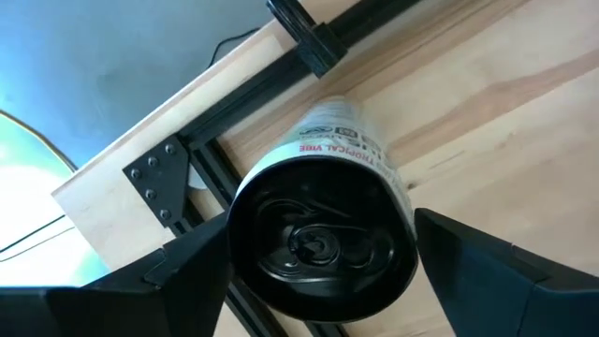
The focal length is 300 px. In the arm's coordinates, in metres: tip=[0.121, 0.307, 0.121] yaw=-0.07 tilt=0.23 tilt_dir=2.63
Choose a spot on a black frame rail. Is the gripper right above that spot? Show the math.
Black frame rail: at (309, 37)
Going straight down, the gripper lands at: (329, 223)
Offset right in the image: about -0.026 m
Offset up in the image: about 0.078 m
Image right, in the arm's axes = (cos(yaw), sin(yaw)) = (cos(-0.07), sin(-0.07)) = (0.998, -0.070)
Image up, in the arm's axes = (-sin(yaw), cos(yaw)) = (0.070, 0.998)
Move = offset right * image right + offset up * image up = -0.026 * (0.998, -0.070) + 0.078 * (0.070, 0.998) = (-0.020, 0.080) m
Target = tip + move = (0.121, 0.307) + (-0.020, 0.080) = (0.101, 0.387) m
Distance to move = sqrt((-0.020)^2 + 0.080^2) = 0.082 m
Lined up (within 0.02 m)? 0.082 >= 0.02, so no
